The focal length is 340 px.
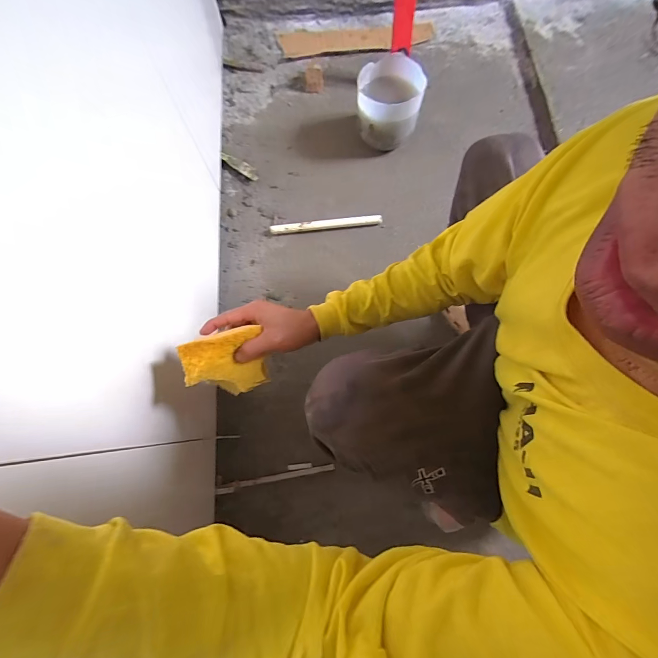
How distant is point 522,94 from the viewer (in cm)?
94.2

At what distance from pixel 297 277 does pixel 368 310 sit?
1.280 ft

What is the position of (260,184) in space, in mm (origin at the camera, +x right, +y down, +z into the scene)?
(-178, -374, 868)

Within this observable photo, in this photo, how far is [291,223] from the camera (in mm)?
830

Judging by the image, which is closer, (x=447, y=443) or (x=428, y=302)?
(x=447, y=443)

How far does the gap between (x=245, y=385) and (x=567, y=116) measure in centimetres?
109.8

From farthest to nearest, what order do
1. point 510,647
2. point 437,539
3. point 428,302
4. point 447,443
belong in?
1. point 437,539
2. point 428,302
3. point 447,443
4. point 510,647

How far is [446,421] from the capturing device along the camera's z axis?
37.7 cm

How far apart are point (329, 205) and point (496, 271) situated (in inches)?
23.04

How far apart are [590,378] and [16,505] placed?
1.912ft

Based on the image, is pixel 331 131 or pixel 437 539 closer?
pixel 437 539

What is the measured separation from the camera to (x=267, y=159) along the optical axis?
882mm

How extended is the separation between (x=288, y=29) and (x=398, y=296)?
103.0 cm

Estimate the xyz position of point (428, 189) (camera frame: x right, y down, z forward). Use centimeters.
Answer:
(25.1, -35.2, 84.4)

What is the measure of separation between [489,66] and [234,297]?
3.313 ft

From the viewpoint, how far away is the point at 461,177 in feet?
1.661

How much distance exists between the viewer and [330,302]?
18.45 inches

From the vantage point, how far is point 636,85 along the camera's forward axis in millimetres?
921

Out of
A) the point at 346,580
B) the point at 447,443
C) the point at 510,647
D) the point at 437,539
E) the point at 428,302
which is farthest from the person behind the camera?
the point at 437,539

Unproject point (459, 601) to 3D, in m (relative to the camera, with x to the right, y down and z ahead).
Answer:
(0.075, 0.156, 0.192)

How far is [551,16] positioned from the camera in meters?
1.002

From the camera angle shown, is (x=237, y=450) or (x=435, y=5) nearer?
(x=237, y=450)

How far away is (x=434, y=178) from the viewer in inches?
33.42
